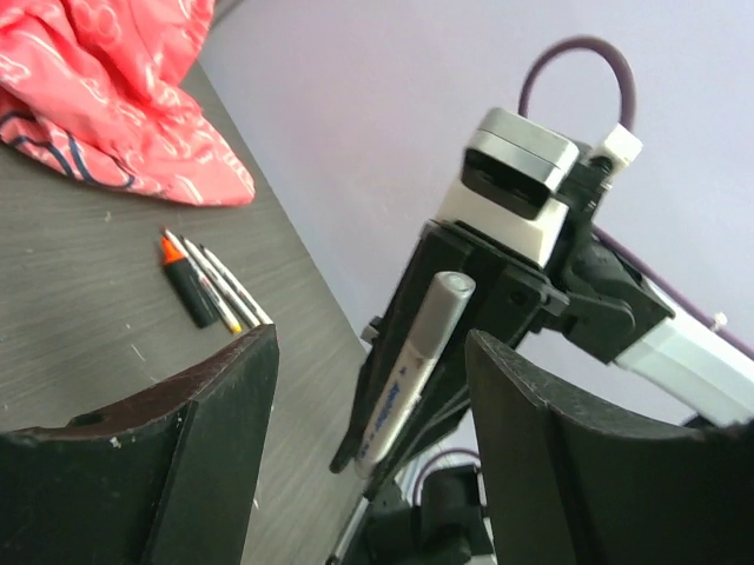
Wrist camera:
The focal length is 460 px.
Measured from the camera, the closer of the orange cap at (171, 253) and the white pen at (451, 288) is the white pen.
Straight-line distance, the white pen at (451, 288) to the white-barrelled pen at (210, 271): 40.8 centimetres.
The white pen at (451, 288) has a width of 1.4 centimetres.
